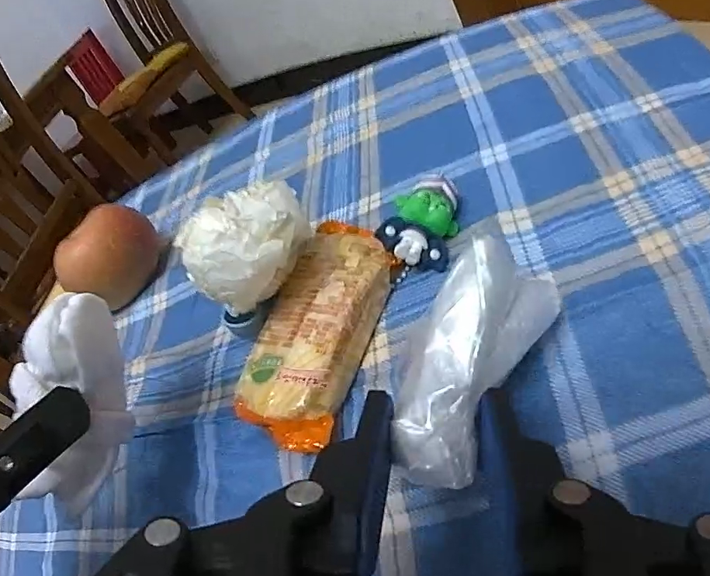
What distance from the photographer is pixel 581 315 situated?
14.8 cm

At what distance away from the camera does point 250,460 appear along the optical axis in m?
0.181

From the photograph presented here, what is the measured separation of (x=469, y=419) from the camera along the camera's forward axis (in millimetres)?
112

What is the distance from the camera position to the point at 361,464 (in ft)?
0.292

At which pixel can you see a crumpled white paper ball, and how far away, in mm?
[246, 250], 165 mm

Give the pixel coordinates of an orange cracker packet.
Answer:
(316, 335)

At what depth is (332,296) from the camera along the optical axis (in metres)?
0.183

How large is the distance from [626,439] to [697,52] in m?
0.223

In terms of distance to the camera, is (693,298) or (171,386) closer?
(693,298)

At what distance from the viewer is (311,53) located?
5.085 feet

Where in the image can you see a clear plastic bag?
[471, 350]

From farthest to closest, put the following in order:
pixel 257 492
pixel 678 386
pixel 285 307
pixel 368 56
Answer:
pixel 368 56 → pixel 285 307 → pixel 257 492 → pixel 678 386

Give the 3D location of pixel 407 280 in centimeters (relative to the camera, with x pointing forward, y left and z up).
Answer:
(19.7, -2.2, 0.3)

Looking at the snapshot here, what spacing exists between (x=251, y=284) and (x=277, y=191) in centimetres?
3.8

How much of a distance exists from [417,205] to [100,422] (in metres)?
0.150

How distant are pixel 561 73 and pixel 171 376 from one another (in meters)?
0.269

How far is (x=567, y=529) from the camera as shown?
66 millimetres

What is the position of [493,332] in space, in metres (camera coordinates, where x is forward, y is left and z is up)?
(0.122, -0.036, -0.012)

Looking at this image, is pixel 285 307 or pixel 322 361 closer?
pixel 322 361

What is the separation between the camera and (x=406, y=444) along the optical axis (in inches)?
4.40
